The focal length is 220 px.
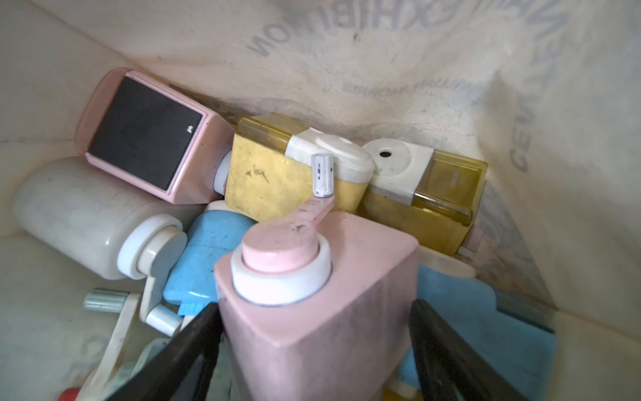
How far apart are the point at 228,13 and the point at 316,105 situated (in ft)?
0.208

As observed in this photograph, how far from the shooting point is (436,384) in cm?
7.6

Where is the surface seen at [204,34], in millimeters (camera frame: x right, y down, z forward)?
(-52, -71, 109)

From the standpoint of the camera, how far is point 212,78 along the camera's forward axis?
13.7cm

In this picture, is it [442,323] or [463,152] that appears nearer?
[442,323]

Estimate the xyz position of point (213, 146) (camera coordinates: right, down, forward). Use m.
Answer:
(-0.060, -0.026, 0.136)

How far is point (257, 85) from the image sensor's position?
0.452ft

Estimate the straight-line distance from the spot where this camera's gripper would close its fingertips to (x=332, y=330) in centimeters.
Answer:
3.0

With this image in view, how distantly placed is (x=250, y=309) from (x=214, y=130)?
0.327 ft

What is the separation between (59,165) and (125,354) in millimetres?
105

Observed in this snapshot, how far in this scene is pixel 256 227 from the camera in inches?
3.25

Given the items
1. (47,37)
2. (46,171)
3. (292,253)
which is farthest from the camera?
(46,171)

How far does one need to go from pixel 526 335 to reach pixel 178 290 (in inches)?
7.31

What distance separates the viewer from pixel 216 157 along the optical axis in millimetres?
143

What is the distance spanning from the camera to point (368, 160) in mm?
127

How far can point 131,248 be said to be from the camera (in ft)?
0.376

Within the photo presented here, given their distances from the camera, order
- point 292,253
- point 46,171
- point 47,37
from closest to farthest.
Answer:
point 292,253
point 47,37
point 46,171

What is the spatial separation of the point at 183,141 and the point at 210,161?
0.74 inches

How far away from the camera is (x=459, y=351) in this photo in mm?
66

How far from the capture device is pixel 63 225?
11.2 cm

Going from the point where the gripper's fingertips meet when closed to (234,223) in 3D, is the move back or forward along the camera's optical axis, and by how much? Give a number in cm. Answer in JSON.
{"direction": "forward", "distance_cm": 5.4}

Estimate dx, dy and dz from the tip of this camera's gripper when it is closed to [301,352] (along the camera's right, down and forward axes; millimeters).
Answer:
(-4, -9, -33)

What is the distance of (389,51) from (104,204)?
0.526ft

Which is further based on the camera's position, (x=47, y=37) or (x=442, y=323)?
(x=47, y=37)

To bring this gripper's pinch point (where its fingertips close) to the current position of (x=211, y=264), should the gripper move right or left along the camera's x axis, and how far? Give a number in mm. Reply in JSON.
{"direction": "left", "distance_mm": 62}

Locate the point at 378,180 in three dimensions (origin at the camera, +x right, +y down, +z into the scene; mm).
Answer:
(41, -7, 141)
